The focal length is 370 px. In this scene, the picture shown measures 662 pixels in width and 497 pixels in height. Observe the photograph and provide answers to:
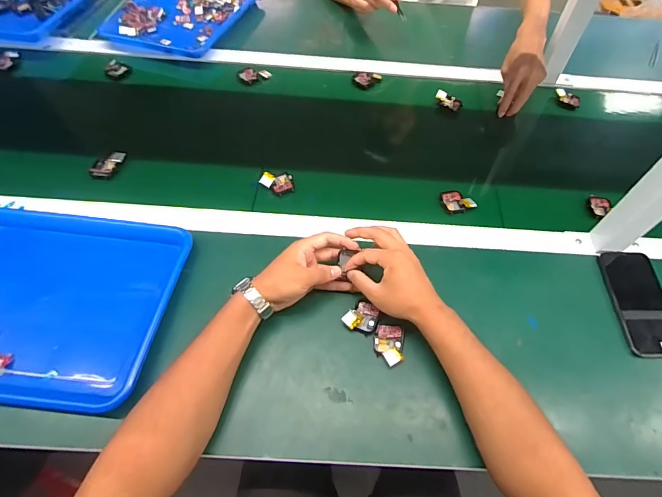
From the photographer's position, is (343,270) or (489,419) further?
(343,270)

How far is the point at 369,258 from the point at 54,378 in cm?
40.1

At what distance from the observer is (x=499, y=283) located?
0.518 meters

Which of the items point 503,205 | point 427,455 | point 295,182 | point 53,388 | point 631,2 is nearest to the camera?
point 427,455

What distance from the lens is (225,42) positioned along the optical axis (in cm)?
85.6

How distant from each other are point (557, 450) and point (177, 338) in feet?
1.545

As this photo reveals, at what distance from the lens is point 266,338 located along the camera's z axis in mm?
493

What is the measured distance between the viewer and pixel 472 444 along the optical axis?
15.99 inches

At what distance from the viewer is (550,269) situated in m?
0.521

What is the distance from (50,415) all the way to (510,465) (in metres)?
0.508

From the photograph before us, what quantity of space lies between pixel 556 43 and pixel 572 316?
21.32 inches

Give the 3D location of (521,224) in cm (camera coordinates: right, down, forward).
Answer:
(37.2, -4.7, 68.2)

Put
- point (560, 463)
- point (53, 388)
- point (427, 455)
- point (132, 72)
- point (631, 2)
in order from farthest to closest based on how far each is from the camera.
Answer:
point (631, 2) > point (132, 72) > point (53, 388) > point (427, 455) > point (560, 463)

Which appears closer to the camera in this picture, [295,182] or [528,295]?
[528,295]

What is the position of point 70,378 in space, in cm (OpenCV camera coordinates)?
(-30.8, 15.5, 48.2)

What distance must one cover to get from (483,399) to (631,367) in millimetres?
235

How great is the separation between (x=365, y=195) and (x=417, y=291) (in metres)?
0.247

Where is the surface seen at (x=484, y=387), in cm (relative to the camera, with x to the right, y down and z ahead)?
(16.8, 15.0, 38.5)

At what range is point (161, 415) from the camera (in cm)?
39.0

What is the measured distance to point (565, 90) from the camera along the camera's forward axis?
72.3cm

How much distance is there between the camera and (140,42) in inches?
33.14

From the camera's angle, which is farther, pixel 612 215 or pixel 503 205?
pixel 503 205

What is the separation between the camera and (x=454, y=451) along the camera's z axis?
40.7 centimetres
